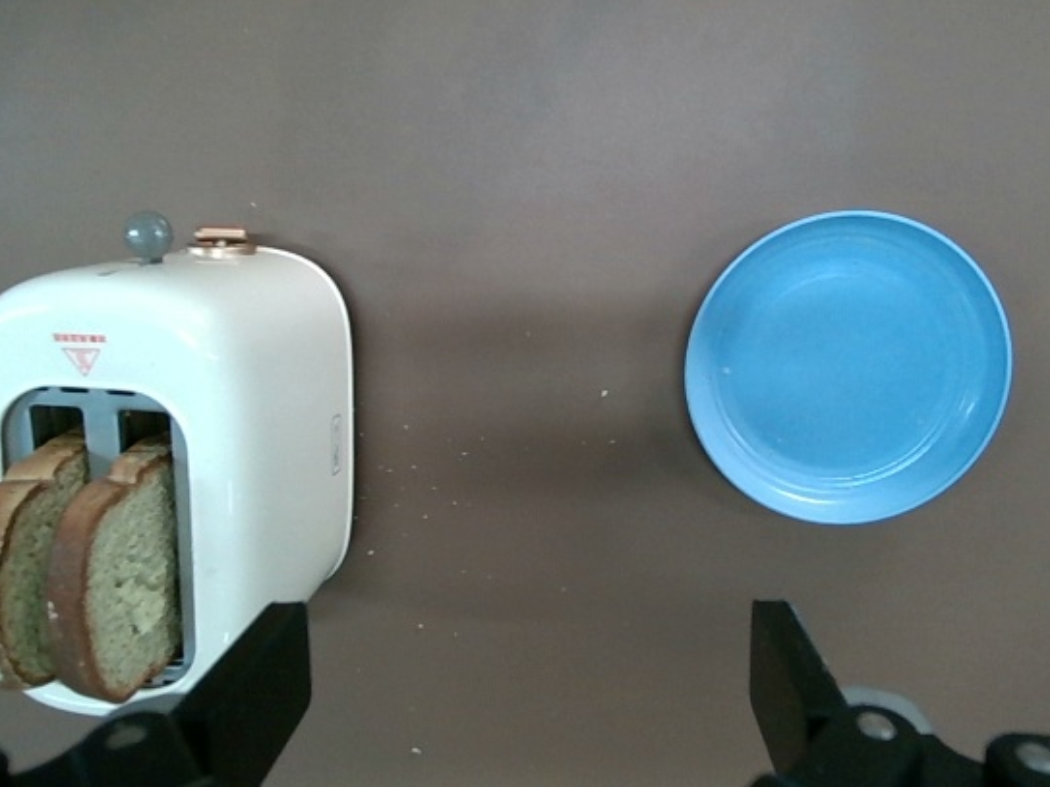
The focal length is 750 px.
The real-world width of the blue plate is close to 0.20 m.
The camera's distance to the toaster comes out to 0.34 m.
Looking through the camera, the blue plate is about 0.48 m away.
